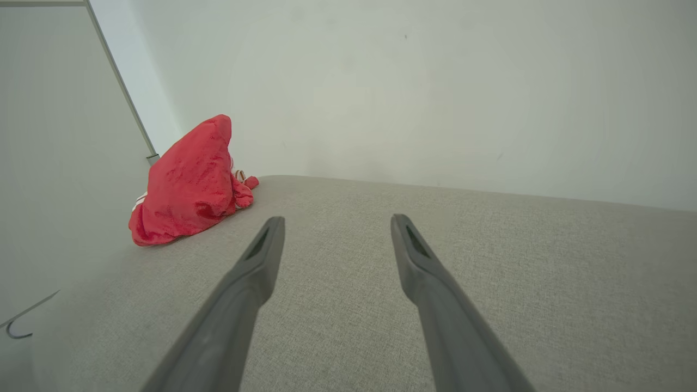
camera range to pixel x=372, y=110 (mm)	629
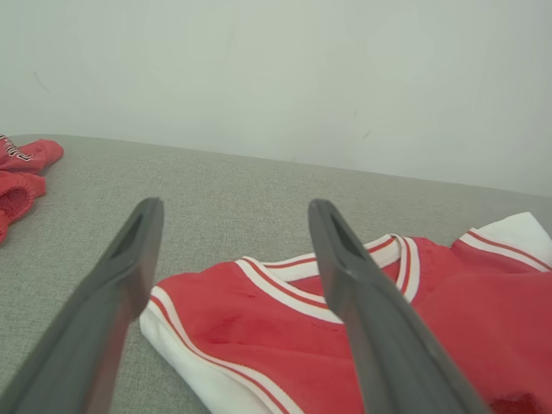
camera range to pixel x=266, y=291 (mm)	251
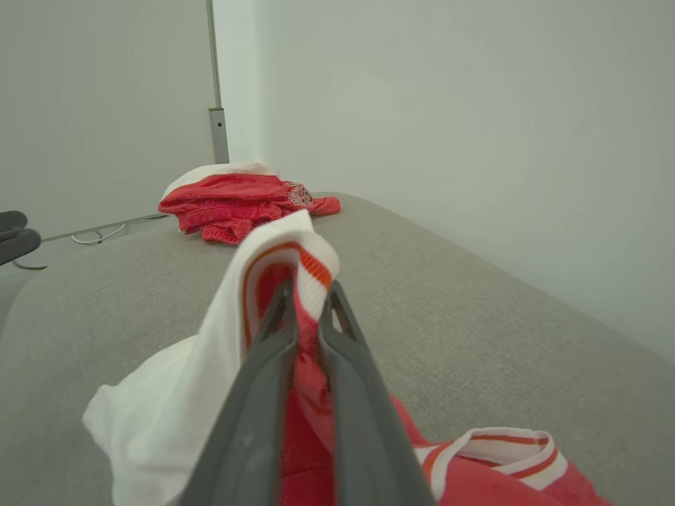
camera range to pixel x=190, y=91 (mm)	972
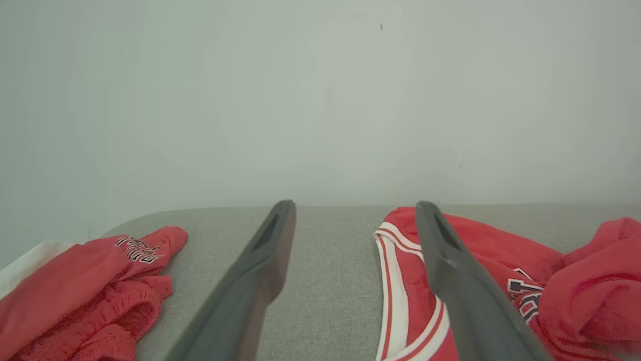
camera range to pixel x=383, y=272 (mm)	287
